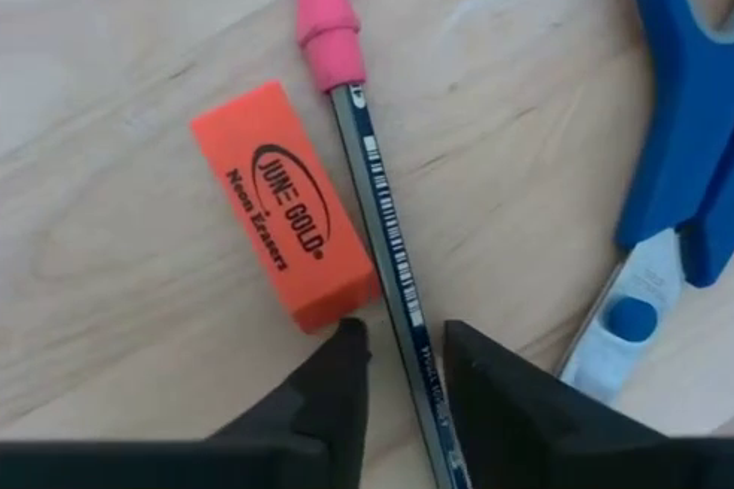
(1) Check whether the width of the orange eraser is under 4 cm. Write 1 for yes and 0 for no.
Solution: 1
(2) i need the depth for the orange eraser
Reply in plain English.
Solution: I'd say 9.2 cm.
